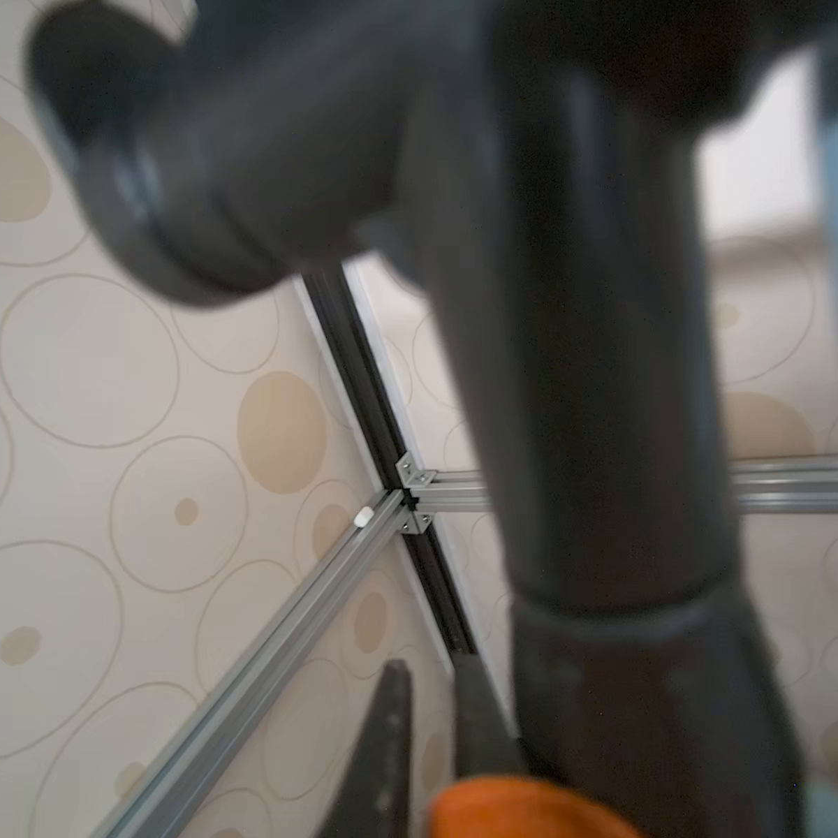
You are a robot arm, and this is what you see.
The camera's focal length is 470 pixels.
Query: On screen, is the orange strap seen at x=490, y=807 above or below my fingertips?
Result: below
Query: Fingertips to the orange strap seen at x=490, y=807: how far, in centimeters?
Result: 3.6cm
